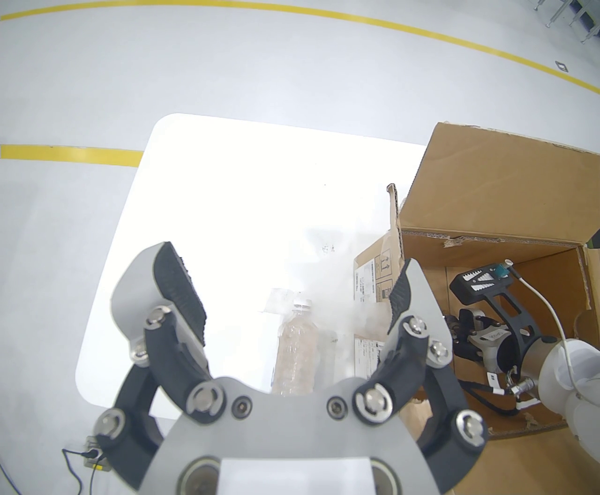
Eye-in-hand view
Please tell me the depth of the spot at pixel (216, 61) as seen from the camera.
I'd estimate 1.35 m.
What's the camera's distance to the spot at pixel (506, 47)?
1.58 m or so.
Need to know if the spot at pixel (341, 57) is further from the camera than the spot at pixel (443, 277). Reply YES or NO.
YES.
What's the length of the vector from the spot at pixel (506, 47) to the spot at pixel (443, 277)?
Estimated: 2.54 m.
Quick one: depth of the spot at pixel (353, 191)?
0.47 m or so.
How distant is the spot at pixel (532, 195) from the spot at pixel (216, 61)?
Around 1.76 m.
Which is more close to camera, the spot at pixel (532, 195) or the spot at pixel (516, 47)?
I'd say the spot at pixel (532, 195).
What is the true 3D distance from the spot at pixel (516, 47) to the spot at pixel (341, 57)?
My estimate is 1.64 m.
